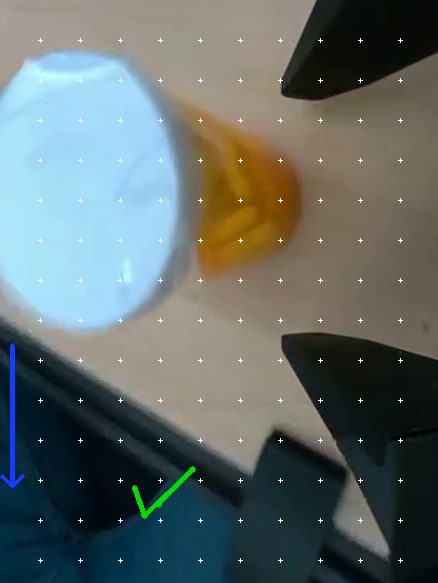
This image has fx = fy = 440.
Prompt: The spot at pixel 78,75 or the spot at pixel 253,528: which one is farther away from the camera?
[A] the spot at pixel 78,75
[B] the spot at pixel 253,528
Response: [B] the spot at pixel 253,528

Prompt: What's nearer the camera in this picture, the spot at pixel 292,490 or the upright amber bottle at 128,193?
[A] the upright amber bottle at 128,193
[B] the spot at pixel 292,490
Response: [A] the upright amber bottle at 128,193

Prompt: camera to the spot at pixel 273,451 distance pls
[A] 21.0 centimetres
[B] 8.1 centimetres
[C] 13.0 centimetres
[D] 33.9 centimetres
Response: [C] 13.0 centimetres

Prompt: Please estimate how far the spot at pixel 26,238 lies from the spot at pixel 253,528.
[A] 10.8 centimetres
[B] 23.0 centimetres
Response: [A] 10.8 centimetres

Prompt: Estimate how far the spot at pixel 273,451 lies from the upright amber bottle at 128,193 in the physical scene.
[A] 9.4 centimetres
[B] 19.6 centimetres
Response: [A] 9.4 centimetres

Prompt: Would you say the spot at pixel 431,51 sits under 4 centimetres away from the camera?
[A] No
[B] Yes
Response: [A] No

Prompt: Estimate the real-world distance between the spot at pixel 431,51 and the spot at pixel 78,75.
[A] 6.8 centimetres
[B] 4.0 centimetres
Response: [A] 6.8 centimetres

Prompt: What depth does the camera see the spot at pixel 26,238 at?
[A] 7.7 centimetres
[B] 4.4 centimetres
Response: [A] 7.7 centimetres

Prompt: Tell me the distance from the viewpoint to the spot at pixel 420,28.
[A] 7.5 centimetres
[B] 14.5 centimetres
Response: [A] 7.5 centimetres

